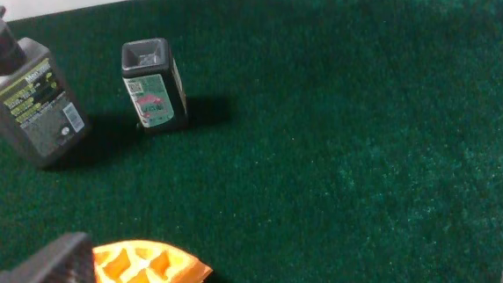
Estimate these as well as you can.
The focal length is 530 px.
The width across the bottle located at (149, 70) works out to 48 millimetres.
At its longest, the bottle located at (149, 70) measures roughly 89 millimetres.
